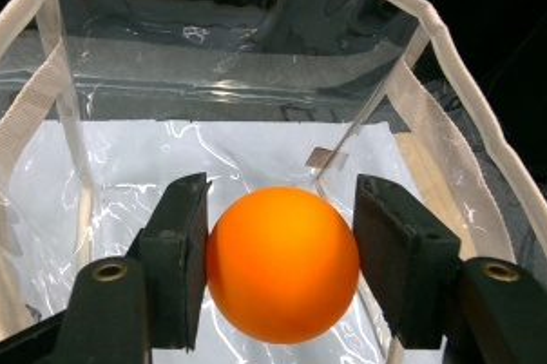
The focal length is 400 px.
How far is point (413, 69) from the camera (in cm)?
25.6
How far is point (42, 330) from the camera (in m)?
0.065
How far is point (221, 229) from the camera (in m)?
0.093
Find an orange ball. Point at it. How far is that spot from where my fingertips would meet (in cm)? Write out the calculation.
Where the fingertips would meet: pixel (280, 205), depth ~ 11.2 cm
Orange ball: pixel (283, 256), depth ~ 8.4 cm
Ahead = object depth - fingertip depth = 8.4 - 11.2 = -2.8 cm
Right of the fingertips ~ -0.1 cm
Down from the fingertips ~ 0.9 cm
Straight-line distance = sqrt(ahead**2 + right**2 + down**2) = sqrt((-2.8)**2 + (-0.1)**2 + 0.9**2) = 2.9 cm
